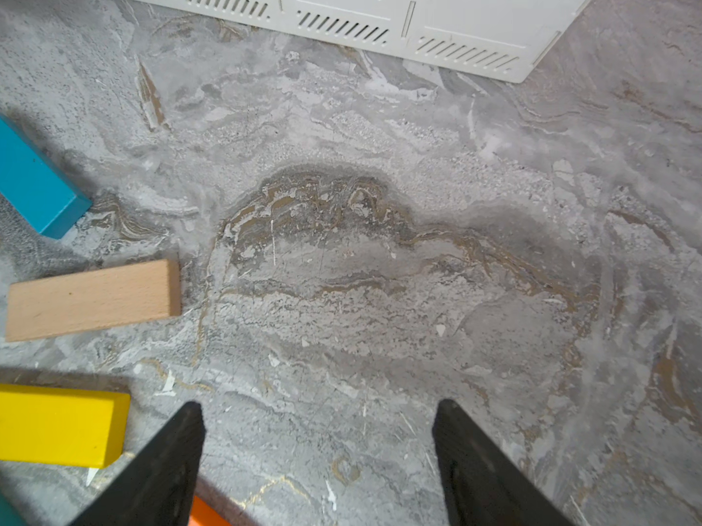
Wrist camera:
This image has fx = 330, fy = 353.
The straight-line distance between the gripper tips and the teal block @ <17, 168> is 233 millimetres.
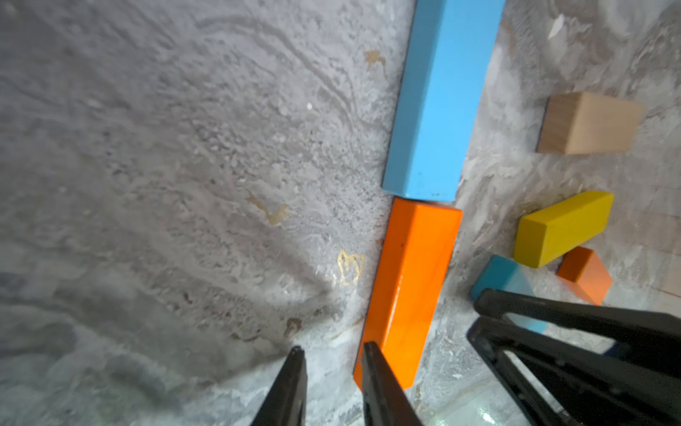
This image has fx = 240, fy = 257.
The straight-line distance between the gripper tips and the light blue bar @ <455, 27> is 116 millimetres.
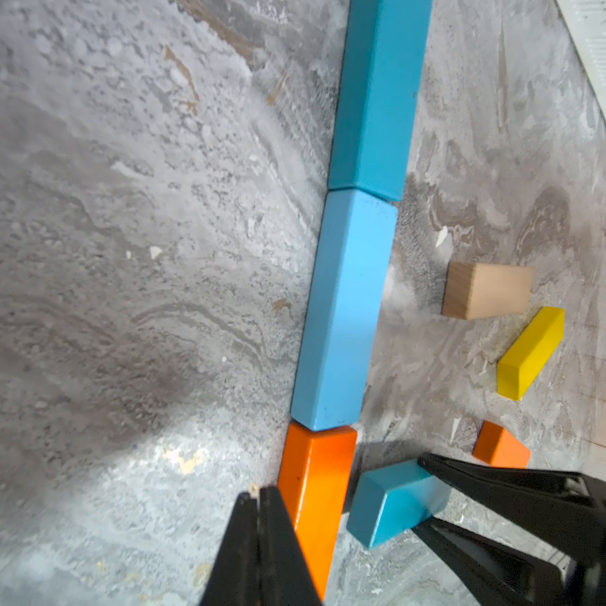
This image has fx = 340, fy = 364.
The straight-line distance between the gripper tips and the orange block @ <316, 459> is 43 millimetres.
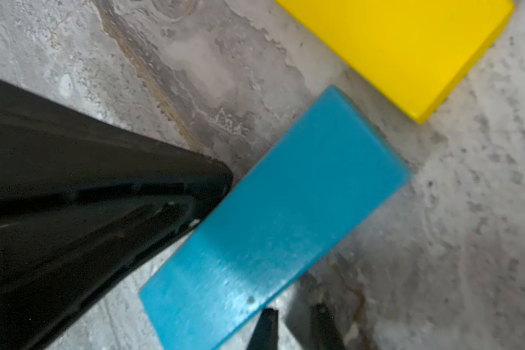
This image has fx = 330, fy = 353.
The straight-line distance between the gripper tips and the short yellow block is 84 millimetres.
